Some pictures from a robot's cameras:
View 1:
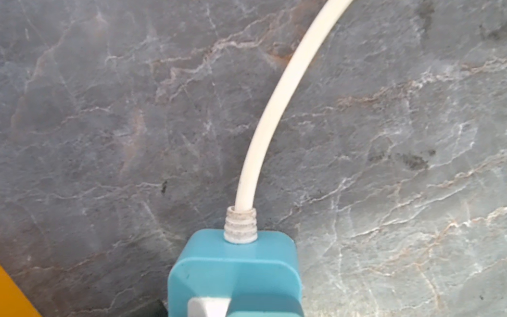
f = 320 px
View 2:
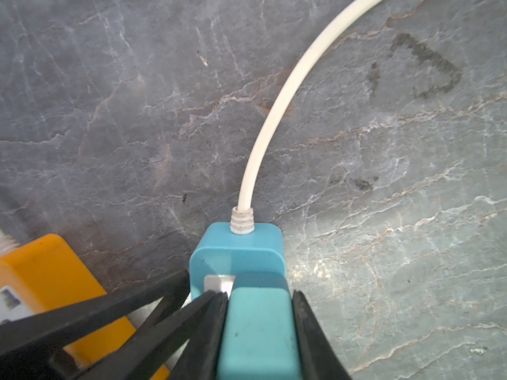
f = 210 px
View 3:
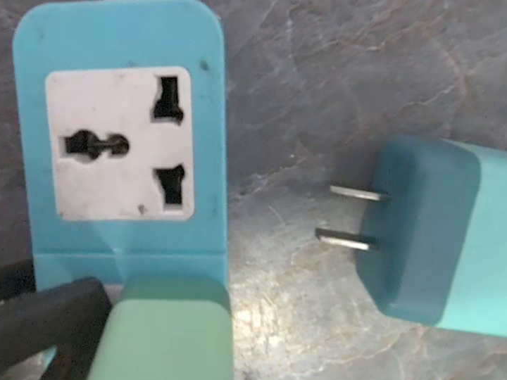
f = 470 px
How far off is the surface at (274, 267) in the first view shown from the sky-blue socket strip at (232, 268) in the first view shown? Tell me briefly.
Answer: Around 1.5 cm, point to point.
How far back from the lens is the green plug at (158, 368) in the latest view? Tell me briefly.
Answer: Approximately 8.3 cm.
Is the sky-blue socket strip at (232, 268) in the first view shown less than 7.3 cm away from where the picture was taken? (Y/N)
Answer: N
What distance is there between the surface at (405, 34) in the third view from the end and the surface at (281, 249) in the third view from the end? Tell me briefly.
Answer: Roughly 9.5 cm.
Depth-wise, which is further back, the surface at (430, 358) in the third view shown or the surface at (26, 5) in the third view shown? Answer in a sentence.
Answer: The more distant is the surface at (430, 358) in the third view shown.
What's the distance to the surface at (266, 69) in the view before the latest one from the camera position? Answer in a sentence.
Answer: The camera is 11.7 cm from the surface at (266, 69) in the view before the latest one.
